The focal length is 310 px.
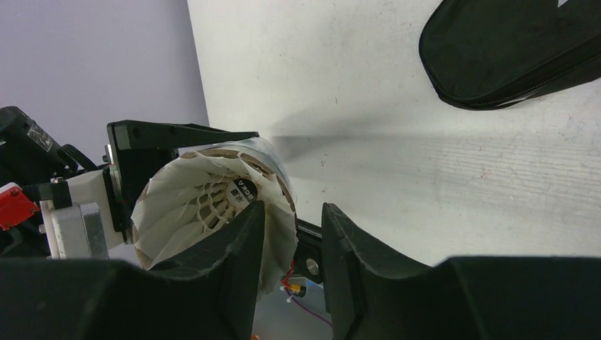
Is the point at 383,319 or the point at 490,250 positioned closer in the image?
the point at 383,319

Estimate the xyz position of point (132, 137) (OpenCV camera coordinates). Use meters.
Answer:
(-0.126, -0.024, 0.232)

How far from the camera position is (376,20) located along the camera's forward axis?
0.328 meters

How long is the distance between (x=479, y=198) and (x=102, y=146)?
64.8 centimetres

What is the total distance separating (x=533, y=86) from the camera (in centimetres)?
23.0

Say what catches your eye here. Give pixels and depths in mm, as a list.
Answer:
- white feather shuttlecock [205,190]: 145 mm

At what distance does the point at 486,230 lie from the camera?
293mm

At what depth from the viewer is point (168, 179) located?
12.7 cm

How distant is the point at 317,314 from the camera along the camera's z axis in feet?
1.822

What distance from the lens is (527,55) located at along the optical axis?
0.226 m

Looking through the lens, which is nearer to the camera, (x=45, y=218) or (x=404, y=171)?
(x=45, y=218)

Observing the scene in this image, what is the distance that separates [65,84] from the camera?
551 millimetres

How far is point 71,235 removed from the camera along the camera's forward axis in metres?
0.175

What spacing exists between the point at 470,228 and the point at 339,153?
0.182 meters

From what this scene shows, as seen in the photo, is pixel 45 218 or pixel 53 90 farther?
pixel 53 90

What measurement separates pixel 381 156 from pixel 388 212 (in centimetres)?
7.0

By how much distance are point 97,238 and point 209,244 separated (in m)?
0.140

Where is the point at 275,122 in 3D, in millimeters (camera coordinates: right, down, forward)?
(-38, -78, 515)
